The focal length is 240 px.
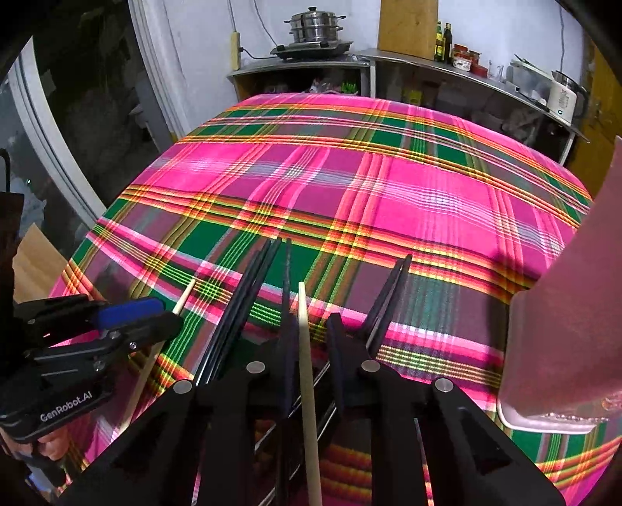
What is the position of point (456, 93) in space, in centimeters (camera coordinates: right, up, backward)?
(79.3, 90.7, -86.5)

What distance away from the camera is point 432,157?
22.3cm

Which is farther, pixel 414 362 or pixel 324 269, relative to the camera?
pixel 324 269

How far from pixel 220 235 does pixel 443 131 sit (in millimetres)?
326

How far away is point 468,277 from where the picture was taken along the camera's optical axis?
0.140 metres

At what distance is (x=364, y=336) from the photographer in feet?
0.420

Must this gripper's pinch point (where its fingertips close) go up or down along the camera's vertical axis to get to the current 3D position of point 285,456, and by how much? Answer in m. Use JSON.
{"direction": "down", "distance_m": 0.065}

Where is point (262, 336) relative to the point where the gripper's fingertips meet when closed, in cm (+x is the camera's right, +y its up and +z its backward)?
(-2.9, -0.8, -0.7)

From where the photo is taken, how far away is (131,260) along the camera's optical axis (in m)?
0.185

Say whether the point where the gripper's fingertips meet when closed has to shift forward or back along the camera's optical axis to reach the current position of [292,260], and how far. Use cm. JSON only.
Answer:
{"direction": "forward", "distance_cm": 3.6}

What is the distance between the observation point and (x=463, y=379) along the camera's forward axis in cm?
10.4

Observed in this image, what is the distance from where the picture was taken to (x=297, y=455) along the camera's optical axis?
93mm

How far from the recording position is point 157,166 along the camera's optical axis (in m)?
0.289

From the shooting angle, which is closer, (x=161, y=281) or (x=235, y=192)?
(x=161, y=281)

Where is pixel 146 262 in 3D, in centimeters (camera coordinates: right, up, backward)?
(-14.8, 0.0, -18.2)

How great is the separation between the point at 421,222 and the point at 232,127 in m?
0.317

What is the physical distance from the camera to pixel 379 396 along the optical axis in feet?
0.209

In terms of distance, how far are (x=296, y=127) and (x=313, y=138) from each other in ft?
0.158

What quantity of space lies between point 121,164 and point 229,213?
3106 mm

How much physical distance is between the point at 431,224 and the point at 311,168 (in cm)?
12.7

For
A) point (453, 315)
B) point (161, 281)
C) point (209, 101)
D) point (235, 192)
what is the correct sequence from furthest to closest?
point (209, 101)
point (235, 192)
point (161, 281)
point (453, 315)

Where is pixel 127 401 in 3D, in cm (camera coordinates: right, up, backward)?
(-13.1, -10.0, -11.2)

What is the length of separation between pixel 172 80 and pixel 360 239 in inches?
47.19

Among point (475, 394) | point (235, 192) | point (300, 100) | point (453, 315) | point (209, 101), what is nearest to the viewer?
point (475, 394)

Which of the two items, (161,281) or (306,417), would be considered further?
(161,281)

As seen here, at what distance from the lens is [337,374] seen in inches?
3.01

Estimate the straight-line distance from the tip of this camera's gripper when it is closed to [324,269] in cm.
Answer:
4.4
